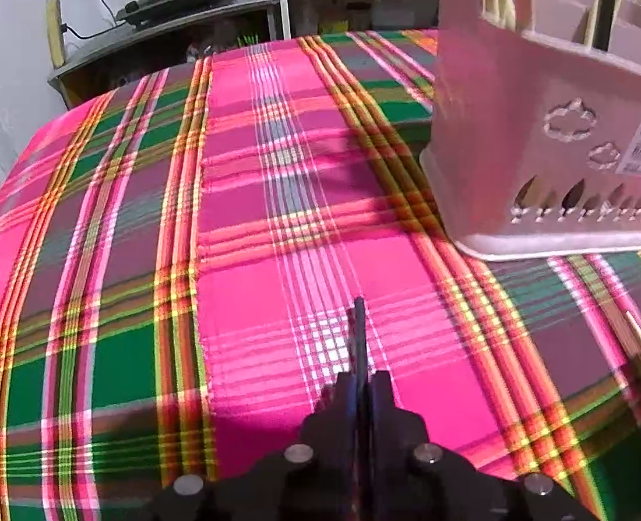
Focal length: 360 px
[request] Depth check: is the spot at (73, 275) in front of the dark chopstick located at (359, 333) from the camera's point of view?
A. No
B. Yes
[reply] A
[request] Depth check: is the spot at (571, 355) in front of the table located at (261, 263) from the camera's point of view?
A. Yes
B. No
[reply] A
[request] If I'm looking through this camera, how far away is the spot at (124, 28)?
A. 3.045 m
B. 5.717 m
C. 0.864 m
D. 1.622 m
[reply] C
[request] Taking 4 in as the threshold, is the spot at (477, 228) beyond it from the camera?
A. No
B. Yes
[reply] B
